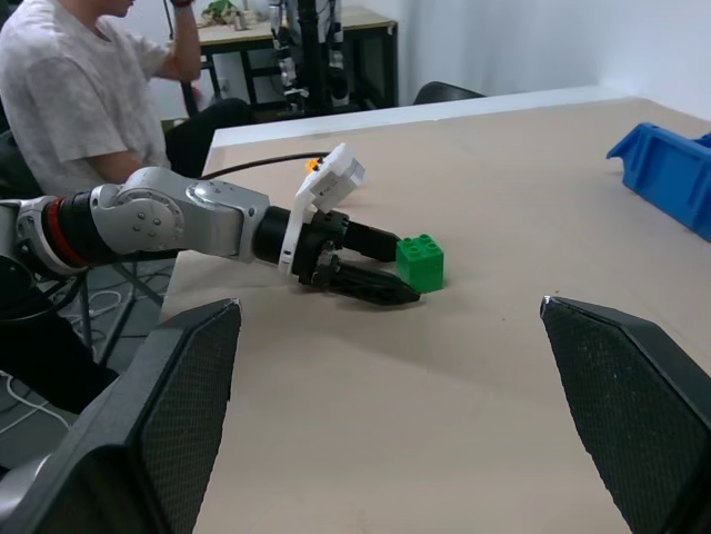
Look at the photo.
Prompt: Is it the person @ [77, 77] or the spot at pixel [151, 244] that's farther from the camera? Tell me briefly.
Response: It would be the person @ [77, 77].

Prompt: The spot at pixel [54, 184] vs the spot at pixel [414, 383], which is nearer the lens? Tell me briefly.
Response: The closer one is the spot at pixel [414, 383].

Prompt: How far is the spot at pixel [110, 68] from me, looking through this camera? Roughly is fine. Tell me briefly.
Response: The camera is 869 mm from the spot at pixel [110, 68].

